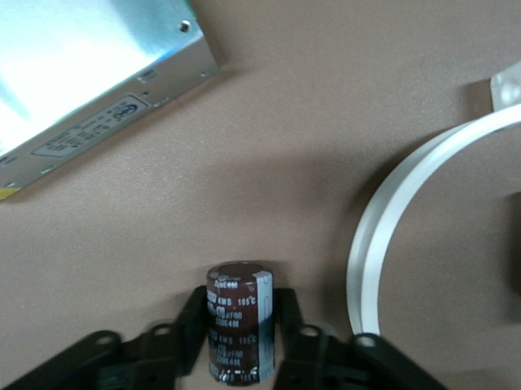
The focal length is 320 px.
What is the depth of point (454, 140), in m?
0.13
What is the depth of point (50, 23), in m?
0.11
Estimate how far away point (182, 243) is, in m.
0.16
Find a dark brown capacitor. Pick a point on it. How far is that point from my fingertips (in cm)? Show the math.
Where the fingertips would meet: at (243, 317), depth ≈ 16.4 cm
Dark brown capacitor: at (236, 321), depth ≈ 13.1 cm
Forward = object depth - fingertip depth = 13.1 - 16.4 = -3.3 cm
Right of the fingertips ≈ -0.1 cm
Down from the fingertips ≈ -1.1 cm
Distance = sqrt(forward^2 + right^2 + down^2) = sqrt((-3.3)^2 + (-0.1)^2 + (-1.1)^2) = 3.5 cm
